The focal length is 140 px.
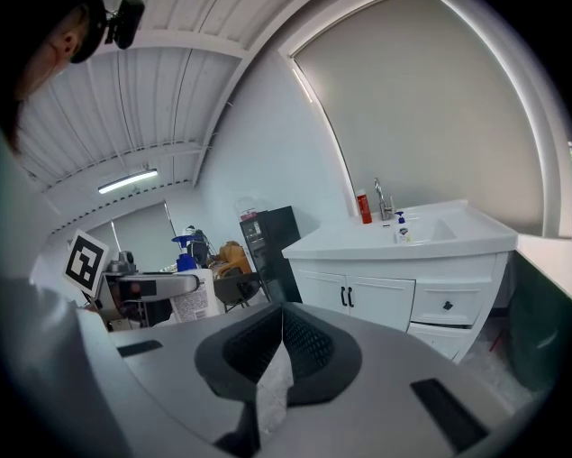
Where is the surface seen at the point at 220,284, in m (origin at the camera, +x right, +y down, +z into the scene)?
(-0.598, 0.502, 1.115)

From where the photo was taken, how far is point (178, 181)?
3.05 m

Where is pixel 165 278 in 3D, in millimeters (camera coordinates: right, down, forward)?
(-147, 59, 128)

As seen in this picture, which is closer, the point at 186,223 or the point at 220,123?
the point at 220,123

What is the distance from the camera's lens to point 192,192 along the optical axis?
10.855ft

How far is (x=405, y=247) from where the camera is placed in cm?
37.7

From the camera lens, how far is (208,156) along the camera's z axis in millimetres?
2377

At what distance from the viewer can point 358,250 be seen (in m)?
0.51

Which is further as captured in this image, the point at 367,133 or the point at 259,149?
the point at 259,149

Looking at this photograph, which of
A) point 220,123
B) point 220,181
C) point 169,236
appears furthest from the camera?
point 169,236

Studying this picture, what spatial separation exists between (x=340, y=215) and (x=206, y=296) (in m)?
1.02

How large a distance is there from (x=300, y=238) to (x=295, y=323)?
1293 mm

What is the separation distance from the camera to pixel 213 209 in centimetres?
304.2

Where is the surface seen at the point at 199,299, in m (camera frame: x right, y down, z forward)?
(-0.121, 0.098, 0.158)

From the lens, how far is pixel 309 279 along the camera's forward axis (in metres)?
0.76

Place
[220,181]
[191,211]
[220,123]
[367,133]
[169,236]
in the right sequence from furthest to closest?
[191,211], [169,236], [220,181], [220,123], [367,133]

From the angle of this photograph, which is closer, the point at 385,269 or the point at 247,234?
the point at 385,269

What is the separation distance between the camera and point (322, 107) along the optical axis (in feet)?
3.01

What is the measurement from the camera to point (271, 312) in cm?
9.2

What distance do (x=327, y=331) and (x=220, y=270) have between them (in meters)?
2.28

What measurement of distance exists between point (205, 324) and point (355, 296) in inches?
27.75

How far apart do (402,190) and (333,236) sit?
0.62m

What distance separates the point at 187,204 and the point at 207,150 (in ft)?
5.51
